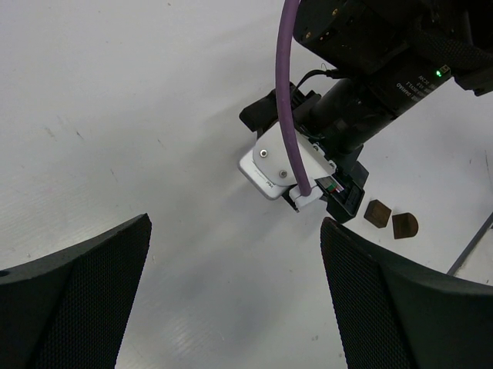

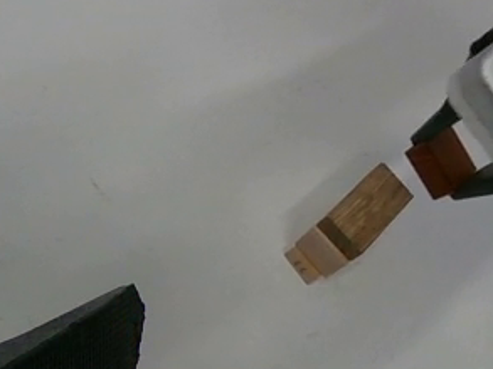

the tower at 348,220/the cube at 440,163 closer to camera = cube
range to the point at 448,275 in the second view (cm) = 46
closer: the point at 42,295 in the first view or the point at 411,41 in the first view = point at 42,295 in the first view
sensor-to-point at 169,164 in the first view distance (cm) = 36
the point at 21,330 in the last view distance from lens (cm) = 35
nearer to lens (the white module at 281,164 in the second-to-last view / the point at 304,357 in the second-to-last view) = white module at 281,164 in the second-to-last view
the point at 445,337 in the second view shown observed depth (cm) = 44
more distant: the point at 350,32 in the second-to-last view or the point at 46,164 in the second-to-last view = point at 46,164 in the second-to-last view
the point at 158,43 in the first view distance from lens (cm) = 39
